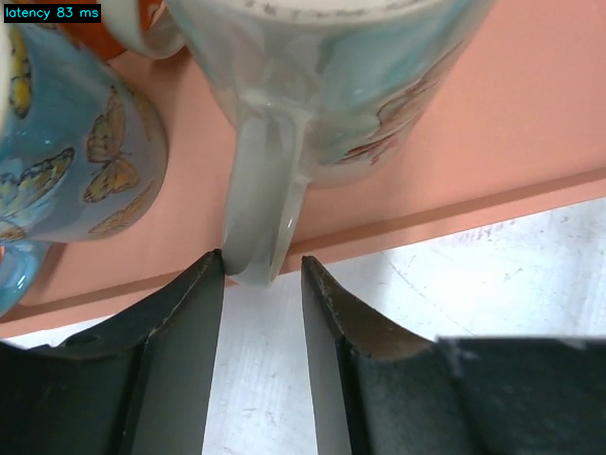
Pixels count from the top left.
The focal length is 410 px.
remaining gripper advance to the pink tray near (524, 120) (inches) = 3.0
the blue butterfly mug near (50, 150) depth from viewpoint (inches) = 4.4
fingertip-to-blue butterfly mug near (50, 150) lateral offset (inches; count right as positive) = -2.2
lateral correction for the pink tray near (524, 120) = right
